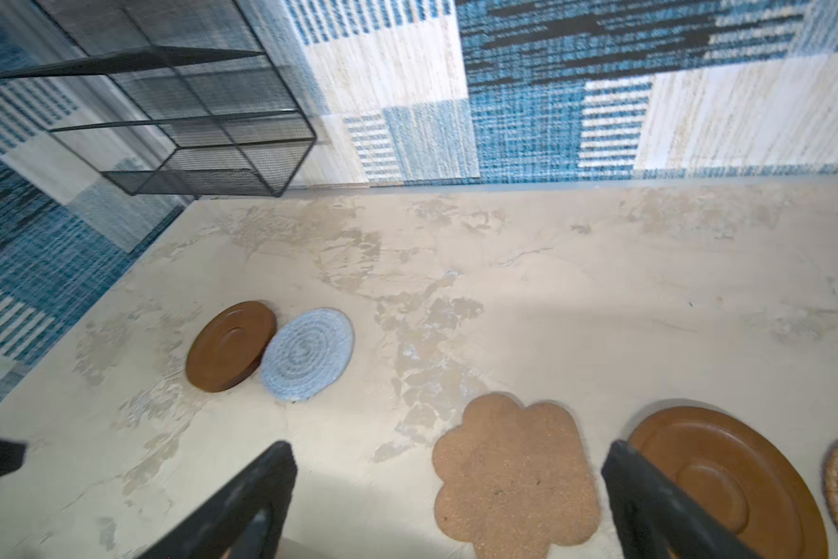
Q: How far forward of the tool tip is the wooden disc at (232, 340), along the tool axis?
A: 0.259 m in the pointing direction.
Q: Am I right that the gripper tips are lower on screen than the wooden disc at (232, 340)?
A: Yes.
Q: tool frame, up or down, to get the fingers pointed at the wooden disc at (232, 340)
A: Move the gripper down.
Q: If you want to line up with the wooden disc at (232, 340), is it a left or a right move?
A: It's left for the wooden disc at (232, 340).
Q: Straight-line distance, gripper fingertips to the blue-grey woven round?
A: Distance is 0.306 m.
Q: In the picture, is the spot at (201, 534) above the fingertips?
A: No.
